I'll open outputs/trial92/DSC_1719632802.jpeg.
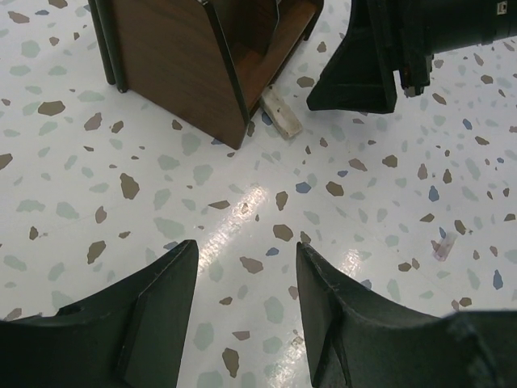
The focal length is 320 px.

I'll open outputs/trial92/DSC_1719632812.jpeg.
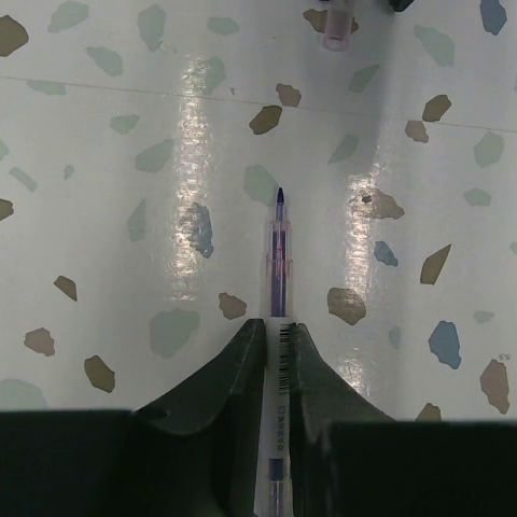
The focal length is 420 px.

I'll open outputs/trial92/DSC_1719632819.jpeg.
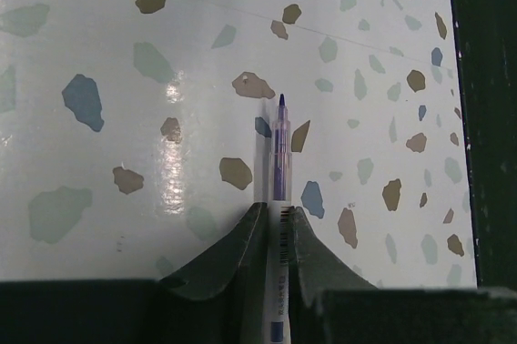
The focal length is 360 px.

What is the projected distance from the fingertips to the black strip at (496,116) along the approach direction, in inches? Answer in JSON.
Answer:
{"result_in": 5.0}
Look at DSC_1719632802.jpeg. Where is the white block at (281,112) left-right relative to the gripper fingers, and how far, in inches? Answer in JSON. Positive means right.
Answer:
{"right_in": 1.1}
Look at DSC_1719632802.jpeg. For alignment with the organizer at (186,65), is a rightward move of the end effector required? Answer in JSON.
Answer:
{"result": false}
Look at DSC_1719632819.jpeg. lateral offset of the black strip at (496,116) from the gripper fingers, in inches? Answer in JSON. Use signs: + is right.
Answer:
{"right_in": 6.5}
